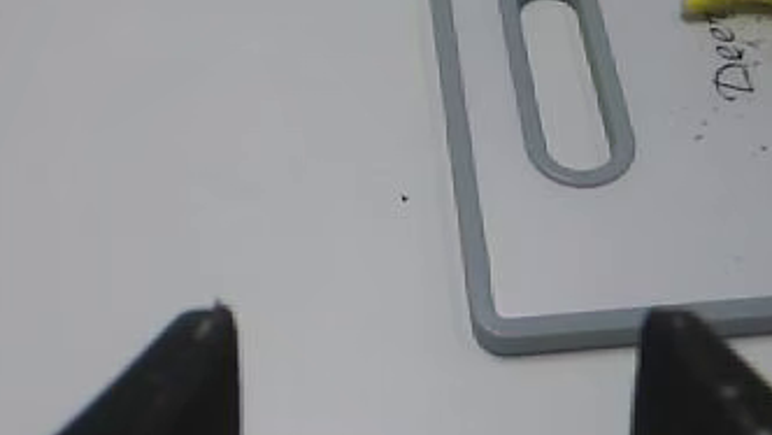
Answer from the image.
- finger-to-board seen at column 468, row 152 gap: 30.2 cm.
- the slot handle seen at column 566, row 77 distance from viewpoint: 44.3 cm.
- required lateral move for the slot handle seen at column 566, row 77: Right.
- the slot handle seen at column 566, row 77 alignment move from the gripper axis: Right: 5.5 cm and down: 7.7 cm.
